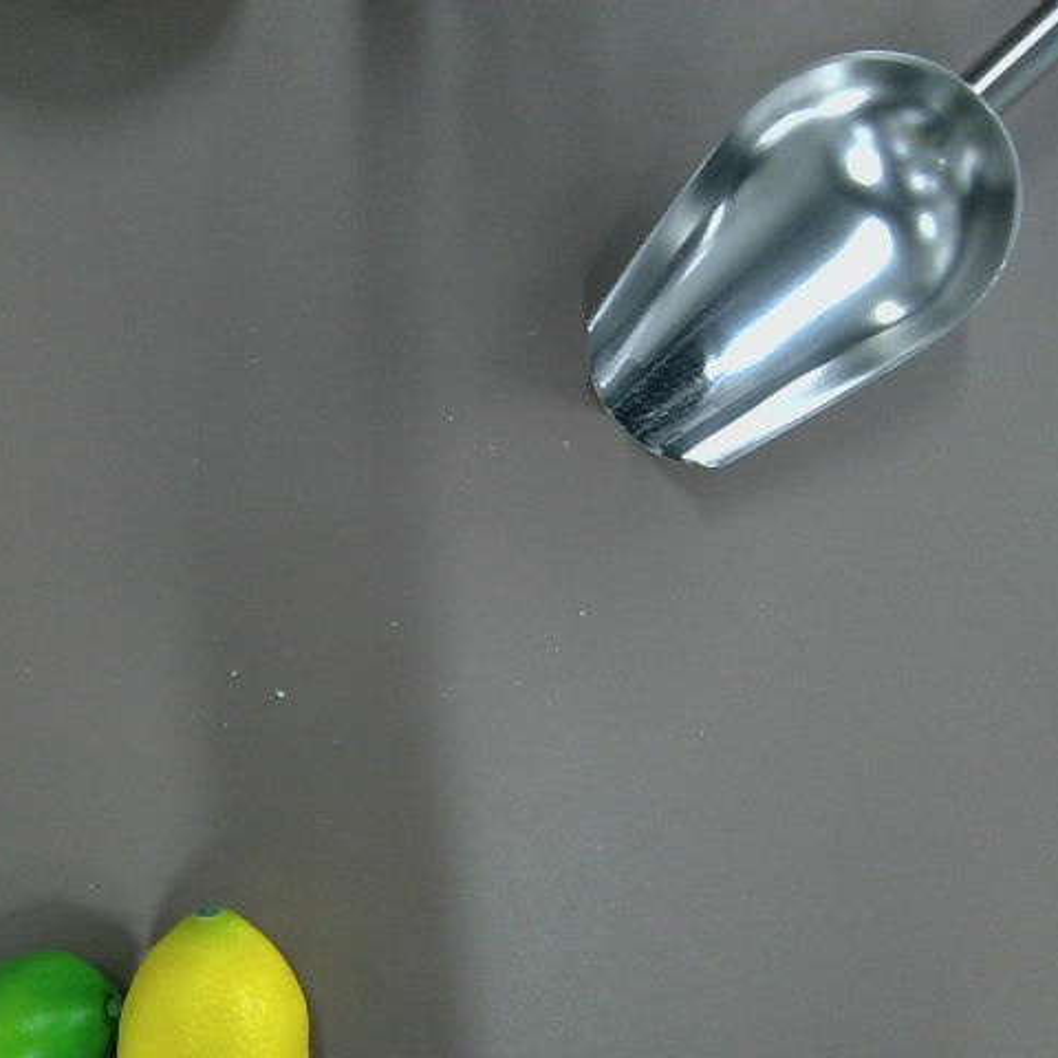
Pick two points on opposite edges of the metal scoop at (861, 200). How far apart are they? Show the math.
Physical size ≈ 9.7 cm
Opposite edges: (761, 100), (971, 310)
Size in the image = √((971 − 761)² + (310 − 100)²) = 297 px
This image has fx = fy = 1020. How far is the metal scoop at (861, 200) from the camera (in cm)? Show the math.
Distance from the camera = focal length × physical size / size in the image = 1020 × 9.7 / 297 = 33.3 cm
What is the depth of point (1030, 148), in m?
0.357
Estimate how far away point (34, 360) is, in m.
0.394
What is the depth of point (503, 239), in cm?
37.5
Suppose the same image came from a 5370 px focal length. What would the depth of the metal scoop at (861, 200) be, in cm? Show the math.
Distance from the camera = focal length × physical size / size in the image = 5370 × 9.7 / 297 = 175.4 cm
